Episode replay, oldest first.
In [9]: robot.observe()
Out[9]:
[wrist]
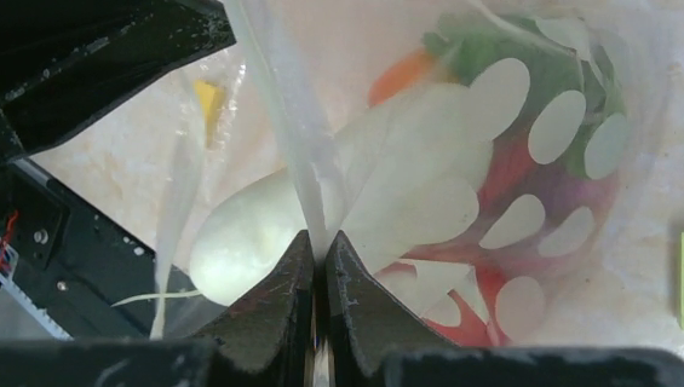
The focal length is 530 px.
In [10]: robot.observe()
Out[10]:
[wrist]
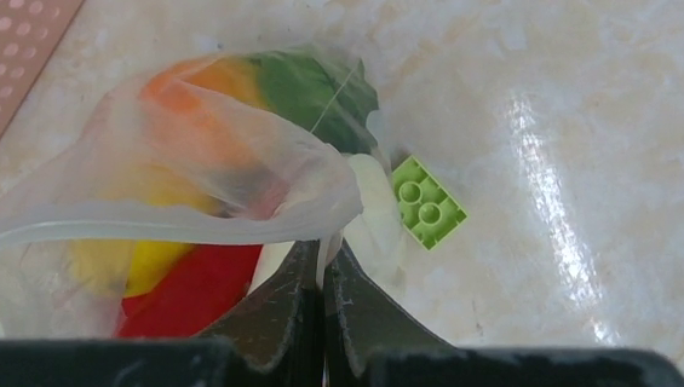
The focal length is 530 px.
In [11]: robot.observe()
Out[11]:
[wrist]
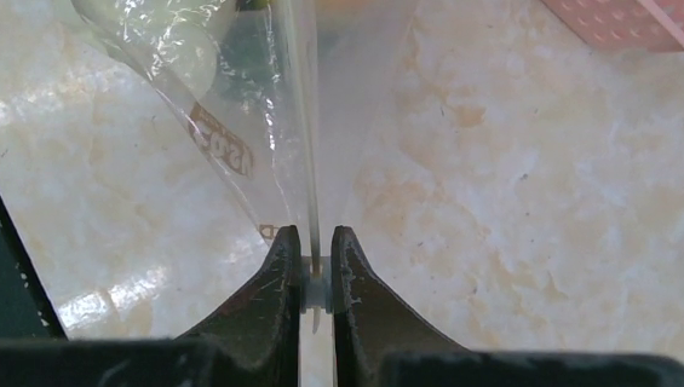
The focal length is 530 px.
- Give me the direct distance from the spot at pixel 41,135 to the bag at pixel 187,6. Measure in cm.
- 19.4cm
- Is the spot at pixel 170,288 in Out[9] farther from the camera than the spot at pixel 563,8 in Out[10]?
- Yes
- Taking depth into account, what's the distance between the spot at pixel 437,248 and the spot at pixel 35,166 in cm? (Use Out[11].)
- 24.7cm
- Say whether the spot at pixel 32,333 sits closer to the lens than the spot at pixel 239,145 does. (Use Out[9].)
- No
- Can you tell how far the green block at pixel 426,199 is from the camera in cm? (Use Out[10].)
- 30.3cm
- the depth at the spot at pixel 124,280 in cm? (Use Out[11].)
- 31.1cm
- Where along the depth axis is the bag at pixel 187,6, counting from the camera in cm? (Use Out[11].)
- 14.0cm
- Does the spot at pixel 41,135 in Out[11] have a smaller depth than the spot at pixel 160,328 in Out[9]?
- Yes
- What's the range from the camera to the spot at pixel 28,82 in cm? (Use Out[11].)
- 28.1cm
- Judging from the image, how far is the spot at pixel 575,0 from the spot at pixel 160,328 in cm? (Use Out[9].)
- 39.1cm
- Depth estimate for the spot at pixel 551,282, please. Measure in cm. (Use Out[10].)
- 31.4cm
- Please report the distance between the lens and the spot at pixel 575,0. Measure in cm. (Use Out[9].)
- 30.0cm
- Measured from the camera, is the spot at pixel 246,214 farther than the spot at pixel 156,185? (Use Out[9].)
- No
